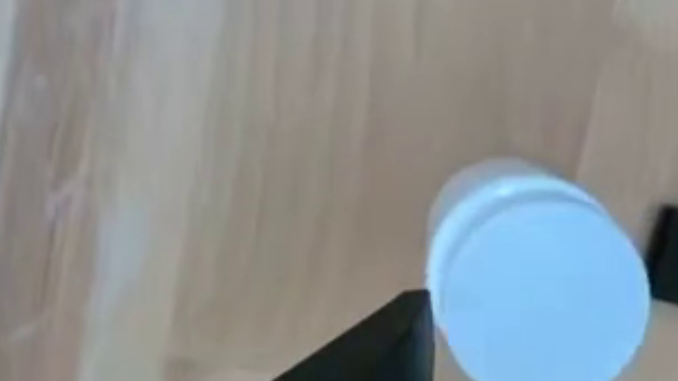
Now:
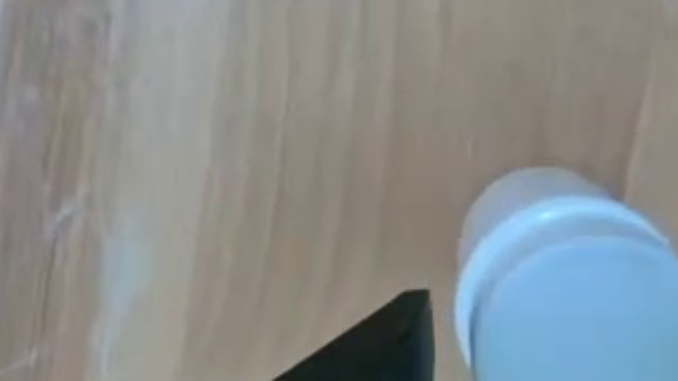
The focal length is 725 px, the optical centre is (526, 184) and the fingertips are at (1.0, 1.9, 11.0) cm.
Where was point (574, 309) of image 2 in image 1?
[527, 265]
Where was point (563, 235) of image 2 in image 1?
[518, 203]
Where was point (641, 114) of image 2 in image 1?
[591, 114]
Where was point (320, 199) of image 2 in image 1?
[303, 185]
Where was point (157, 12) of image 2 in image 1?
[157, 13]
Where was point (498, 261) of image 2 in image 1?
[461, 228]
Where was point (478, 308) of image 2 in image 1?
[445, 269]
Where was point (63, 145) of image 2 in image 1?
[67, 130]
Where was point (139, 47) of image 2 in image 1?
[140, 43]
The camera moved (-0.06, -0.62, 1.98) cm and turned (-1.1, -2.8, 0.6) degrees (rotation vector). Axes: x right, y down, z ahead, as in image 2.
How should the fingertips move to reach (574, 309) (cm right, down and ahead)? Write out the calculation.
In image 1: (527, 265)
Lens distortion: small
Corrected for the turn = (527, 265) rotated by (1.1, 2.8, -0.6) degrees = (563, 251)
Disparity in y = 251 - 309 = -58 px
Pixels from centre = 251 - 184 = 67 px
Depth = (focal length * move down - pixels from centre * move ahead) / disparity = (725 * (-0.62) - 67 * 1.98) / (-58) = (-449.5 - 132.66) / (-58) = -582.16 / (-58) = 10.0 cm
Right of the camera = (x - centre x) * depth / focal length = (574 - 526) * 10.0 / 725 = 0.7 cm
Down from the camera = (y - centre y) * depth / focal length = (309 - 184) * 10.0 / 725 = 1.7 cm
From the fingertips = (right, down, depth) - fingertips = (0.7, 1.7, 10.0) - (1.0, 1.9, 11.0) = (-0.3, -0.2, -1.0) cm
Between the fingers? yes
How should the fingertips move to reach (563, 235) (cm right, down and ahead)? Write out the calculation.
In image 1: (518, 203)
Lens distortion: small
Corrected for the turn = (518, 203) rotated by (1.1, 2.8, -0.6) degrees = (554, 189)
Disparity in y = 189 - 235 = -46 px
Pixels from centre = 189 - 184 = 5 px
Depth = (focal length * move down - pixels from centre * move ahead) / disparity = (725 * (-0.62) - 5 * 1.98) / (-46) = (-449.5 - 9.9) / (-46) = -459.4 / (-46) = 10.0 cm
Right of the camera = (x - centre x) * depth / focal length = (563 - 526) * 10.0 / 725 = 0.5 cm
Down from the camera = (y - centre y) * depth / focal length = (235 - 184) * 10.0 / 725 = 0.7 cm
From the fingertips = (right, down, depth) - fingertips = (0.5, 0.7, 10.0) - (1.0, 1.9, 11.0) = (-0.5, -1.2, -1.0) cm
Between the fingers? maybe
